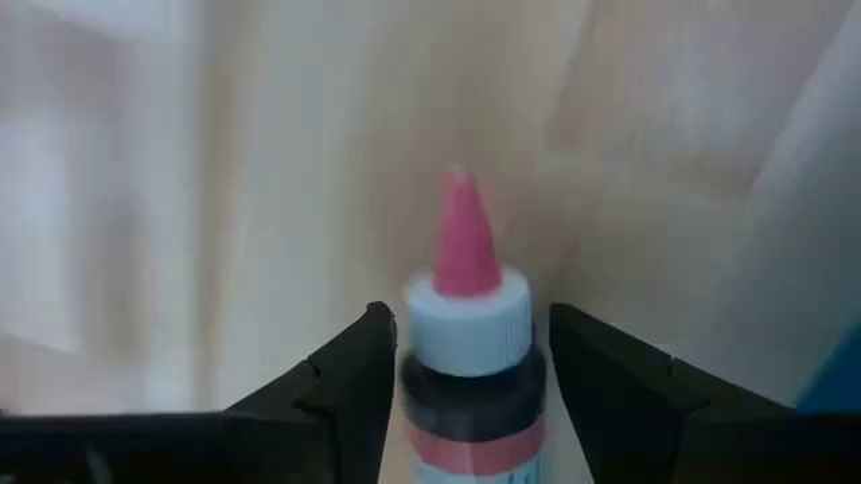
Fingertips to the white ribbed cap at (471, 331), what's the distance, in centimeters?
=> 1.5 cm
